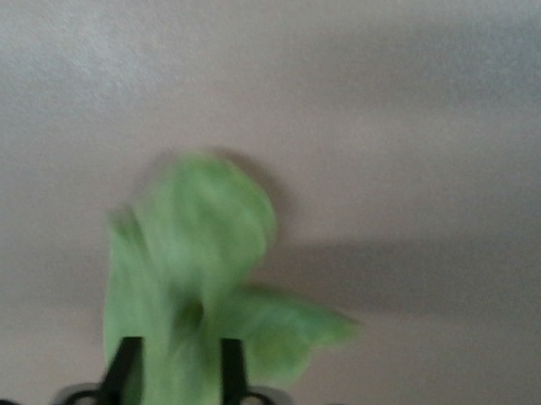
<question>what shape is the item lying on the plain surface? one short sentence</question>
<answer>It's an irregular, floppy shape with a rounded lobe at the top and a pointed flap sticking out to the right.</answer>
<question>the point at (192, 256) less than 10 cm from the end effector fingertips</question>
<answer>yes</answer>
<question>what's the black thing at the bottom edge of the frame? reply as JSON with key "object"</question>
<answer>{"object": "gripper fingers"}</answer>
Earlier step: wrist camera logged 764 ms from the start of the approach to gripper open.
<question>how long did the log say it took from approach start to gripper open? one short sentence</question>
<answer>It took 764 ms from the start of the approach to gripper open.</answer>
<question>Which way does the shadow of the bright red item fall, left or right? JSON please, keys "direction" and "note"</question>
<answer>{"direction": "right", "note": "the item isn't red, it's green"}</answer>
